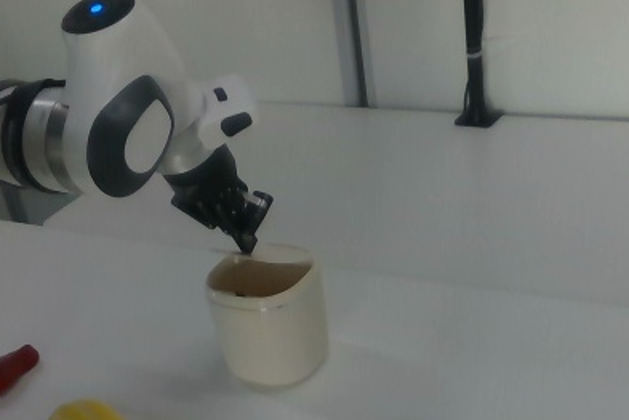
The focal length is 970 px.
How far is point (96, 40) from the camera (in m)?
0.848
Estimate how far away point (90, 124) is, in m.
0.840
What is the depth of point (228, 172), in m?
1.025
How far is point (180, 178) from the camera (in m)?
1.002
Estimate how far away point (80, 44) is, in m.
0.852
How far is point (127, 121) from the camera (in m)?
0.851
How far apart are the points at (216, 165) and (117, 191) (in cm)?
15.6
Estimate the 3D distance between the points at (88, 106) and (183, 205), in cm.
26.9
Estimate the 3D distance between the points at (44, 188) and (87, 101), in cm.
10.7
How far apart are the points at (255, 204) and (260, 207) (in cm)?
0.7
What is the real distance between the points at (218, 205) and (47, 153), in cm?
23.5
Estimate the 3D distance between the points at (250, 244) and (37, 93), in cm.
32.7
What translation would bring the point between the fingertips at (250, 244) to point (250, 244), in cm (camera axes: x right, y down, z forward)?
0.2, 0.1, -1.7
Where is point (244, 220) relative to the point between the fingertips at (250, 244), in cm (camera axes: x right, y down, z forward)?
-0.3, -2.4, -4.8
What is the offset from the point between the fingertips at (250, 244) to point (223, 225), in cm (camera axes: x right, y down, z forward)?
-2.7, -1.8, -4.5
